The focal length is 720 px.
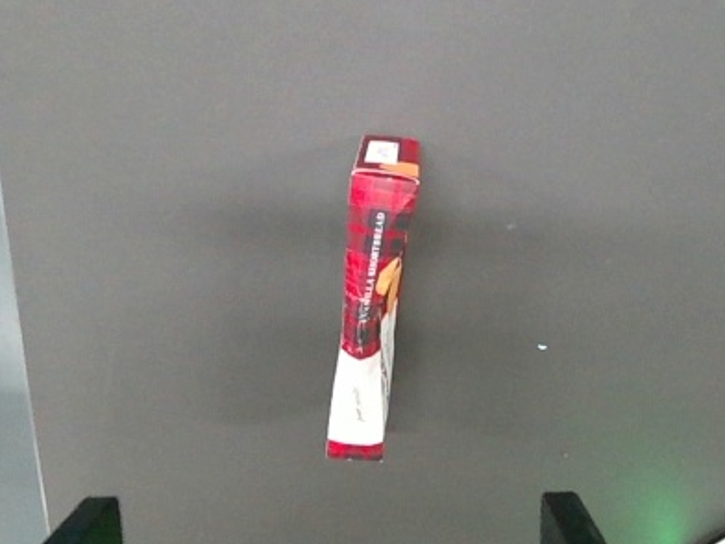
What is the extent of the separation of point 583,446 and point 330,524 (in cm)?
24.2

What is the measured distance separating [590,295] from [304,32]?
298 millimetres

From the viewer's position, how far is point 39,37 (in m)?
0.51

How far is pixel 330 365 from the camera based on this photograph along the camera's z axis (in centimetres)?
60.2

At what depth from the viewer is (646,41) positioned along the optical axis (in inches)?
19.39

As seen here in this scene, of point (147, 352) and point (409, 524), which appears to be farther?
point (409, 524)

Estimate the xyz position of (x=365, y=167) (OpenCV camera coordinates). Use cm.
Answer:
(0.2, -6.5, 44.5)

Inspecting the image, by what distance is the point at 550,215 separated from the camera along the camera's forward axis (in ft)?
1.79

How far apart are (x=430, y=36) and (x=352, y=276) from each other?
7.08 inches

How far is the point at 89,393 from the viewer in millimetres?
622

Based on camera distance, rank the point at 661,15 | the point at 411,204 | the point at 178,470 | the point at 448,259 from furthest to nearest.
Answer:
1. the point at 178,470
2. the point at 448,259
3. the point at 661,15
4. the point at 411,204

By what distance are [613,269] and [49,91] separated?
444 mm

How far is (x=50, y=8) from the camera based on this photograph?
49.9cm

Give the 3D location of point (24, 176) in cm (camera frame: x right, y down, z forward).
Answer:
(-25.6, -7.2, 54.8)

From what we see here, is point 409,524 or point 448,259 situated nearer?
point 448,259

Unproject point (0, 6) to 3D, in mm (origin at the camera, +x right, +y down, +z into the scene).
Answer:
(-251, -184, 500)

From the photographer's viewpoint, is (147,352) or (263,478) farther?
(263,478)

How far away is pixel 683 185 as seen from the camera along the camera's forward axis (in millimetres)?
531

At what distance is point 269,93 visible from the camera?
0.52 m

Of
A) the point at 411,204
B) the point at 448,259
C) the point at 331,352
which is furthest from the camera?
the point at 331,352

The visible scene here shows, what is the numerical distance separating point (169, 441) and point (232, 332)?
12.7 cm

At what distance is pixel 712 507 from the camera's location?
0.65m

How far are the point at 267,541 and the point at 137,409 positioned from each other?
179mm
